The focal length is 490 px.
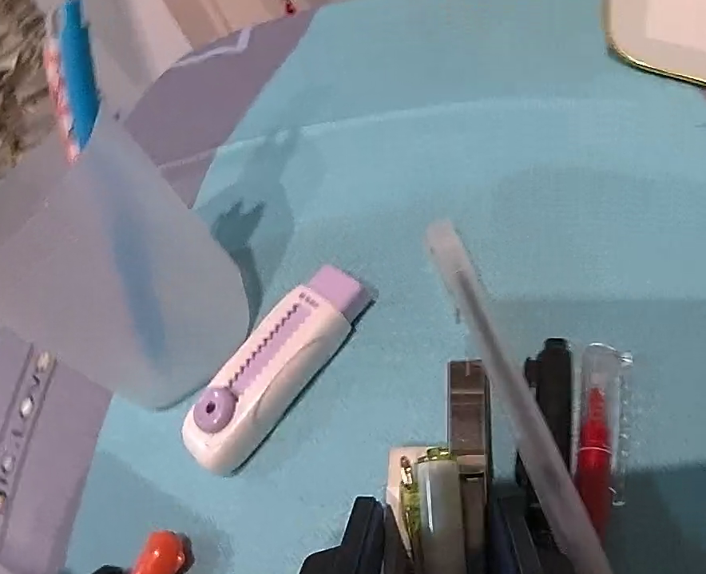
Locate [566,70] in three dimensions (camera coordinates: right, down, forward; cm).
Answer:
(9.9, -11.3, 21.3)

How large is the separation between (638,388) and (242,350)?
125 mm

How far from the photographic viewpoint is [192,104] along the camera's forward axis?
1.125 feet

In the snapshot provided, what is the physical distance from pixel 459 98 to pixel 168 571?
0.761 feet

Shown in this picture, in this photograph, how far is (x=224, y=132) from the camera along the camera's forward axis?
29.0cm

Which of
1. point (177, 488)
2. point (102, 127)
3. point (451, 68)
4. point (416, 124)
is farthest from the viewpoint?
point (451, 68)

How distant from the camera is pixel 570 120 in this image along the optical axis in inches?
7.52

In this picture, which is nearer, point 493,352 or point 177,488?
point 493,352

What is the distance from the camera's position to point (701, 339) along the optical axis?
12.0 cm

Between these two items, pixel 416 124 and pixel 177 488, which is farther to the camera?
pixel 416 124

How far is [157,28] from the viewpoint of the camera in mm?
593

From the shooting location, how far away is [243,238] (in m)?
0.219

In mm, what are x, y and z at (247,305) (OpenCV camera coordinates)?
(-42, 6, 191)

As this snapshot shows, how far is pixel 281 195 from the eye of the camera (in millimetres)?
227

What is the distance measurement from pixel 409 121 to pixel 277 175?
0.068 metres

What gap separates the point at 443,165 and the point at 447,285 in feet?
0.203

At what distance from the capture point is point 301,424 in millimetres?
154

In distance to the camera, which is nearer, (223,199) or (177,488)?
(177,488)

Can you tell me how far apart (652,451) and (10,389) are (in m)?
0.320

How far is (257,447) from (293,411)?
0.017m

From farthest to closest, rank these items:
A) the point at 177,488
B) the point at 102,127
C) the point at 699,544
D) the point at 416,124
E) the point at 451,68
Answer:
1. the point at 451,68
2. the point at 416,124
3. the point at 177,488
4. the point at 102,127
5. the point at 699,544

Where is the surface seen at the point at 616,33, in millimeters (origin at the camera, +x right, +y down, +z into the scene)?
(121, -133, 196)

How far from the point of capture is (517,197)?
0.176 m
